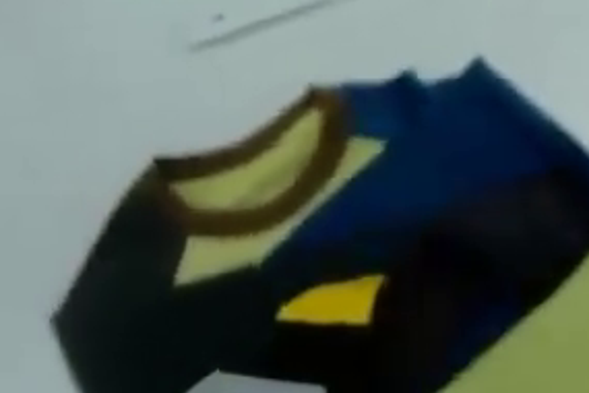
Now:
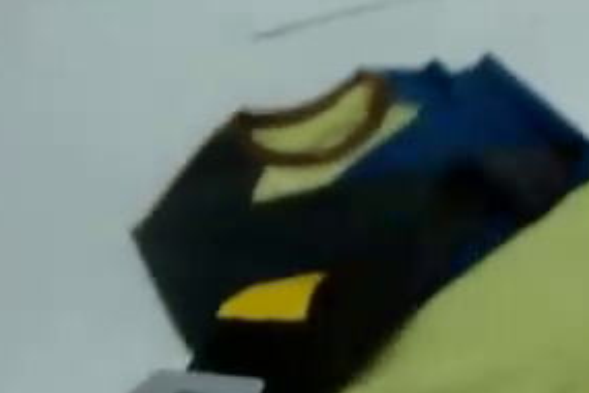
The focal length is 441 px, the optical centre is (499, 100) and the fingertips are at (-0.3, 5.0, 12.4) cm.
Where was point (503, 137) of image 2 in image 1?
[494, 174]
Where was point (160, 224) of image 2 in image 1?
[76, 311]
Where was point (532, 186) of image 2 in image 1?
[536, 248]
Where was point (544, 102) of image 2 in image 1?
[546, 120]
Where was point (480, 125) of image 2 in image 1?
[464, 158]
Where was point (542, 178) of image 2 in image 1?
[549, 235]
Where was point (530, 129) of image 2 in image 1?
[530, 160]
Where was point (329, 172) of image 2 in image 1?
[268, 240]
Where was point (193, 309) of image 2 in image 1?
out of view
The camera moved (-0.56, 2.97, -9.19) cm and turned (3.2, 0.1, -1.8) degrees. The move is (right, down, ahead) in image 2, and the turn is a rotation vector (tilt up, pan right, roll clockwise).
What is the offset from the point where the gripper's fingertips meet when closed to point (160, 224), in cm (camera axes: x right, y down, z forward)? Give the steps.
Match in image 1: (76, 311)
Lens distortion: too large to triangulate
Estimated depth ≈ 21.4 cm
Right of the camera ≈ -22.1 cm
Down from the camera ≈ 8.1 cm
Offset = (right, down, depth) − fingertips = (-22.1, 8.1, 21.4) − (-0.3, 5.0, 12.4) = (-21.8, 3.1, 9.0) cm
If I closed now, would that point be between the fingertips? no
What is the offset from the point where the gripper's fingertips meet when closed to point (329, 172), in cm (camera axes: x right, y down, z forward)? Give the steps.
Match in image 1: (268, 240)
Lens distortion: too large to triangulate
Estimated depth ≈ 28.4 cm
Right of the camera ≈ -11.7 cm
Down from the camera ≈ 5.0 cm
Offset = (right, down, depth) − fingertips = (-11.7, 5.0, 28.4) − (-0.3, 5.0, 12.4) = (-11.4, 0.0, 16.0) cm
If I closed now, would that point be between the fingertips? no
